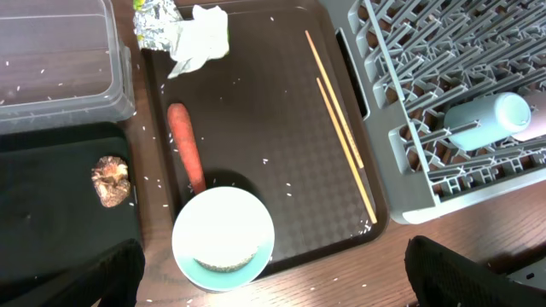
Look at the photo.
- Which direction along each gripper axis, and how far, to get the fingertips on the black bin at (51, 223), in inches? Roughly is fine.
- left by 11 inches, down by 6 inches, forward by 8 inches
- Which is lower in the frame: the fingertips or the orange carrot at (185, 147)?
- the fingertips
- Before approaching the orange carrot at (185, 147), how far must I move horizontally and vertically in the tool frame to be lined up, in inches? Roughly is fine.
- left by 5 inches, down by 3 inches
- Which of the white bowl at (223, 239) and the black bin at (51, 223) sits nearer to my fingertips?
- the white bowl
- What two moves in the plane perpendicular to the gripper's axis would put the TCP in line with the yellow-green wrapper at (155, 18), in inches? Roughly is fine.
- left by 6 inches, up by 3 inches
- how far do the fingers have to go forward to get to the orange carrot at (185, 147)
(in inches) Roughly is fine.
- 10 inches
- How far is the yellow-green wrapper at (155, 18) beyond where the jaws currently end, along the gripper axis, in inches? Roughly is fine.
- 13 inches
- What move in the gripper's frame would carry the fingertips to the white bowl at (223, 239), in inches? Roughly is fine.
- left by 3 inches, down by 7 inches, forward by 8 inches
